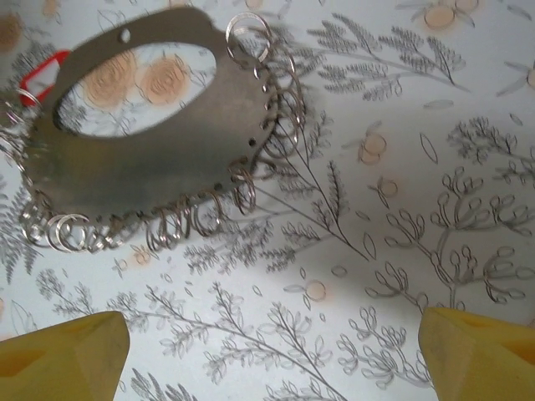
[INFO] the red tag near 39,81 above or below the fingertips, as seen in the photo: above
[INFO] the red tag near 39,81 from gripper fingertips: 22.9 centimeters
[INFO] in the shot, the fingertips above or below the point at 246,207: below
